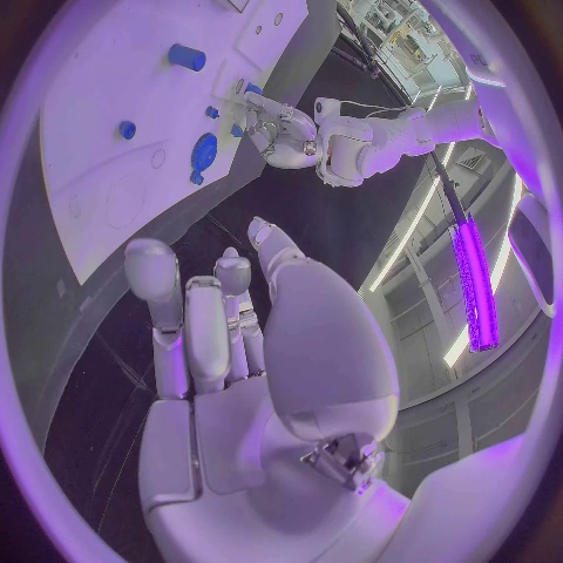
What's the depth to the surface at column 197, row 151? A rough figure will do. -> 21 centimeters
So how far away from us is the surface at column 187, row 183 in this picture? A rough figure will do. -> 25 centimeters
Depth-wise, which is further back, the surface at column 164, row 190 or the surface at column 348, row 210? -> The surface at column 348, row 210
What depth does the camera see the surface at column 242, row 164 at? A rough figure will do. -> 46 centimeters
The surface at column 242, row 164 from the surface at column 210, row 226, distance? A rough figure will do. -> 43 centimeters
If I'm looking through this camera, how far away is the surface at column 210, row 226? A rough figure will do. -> 80 centimeters
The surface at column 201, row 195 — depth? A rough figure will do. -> 34 centimeters
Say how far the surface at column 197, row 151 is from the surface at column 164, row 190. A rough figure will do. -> 7 centimeters
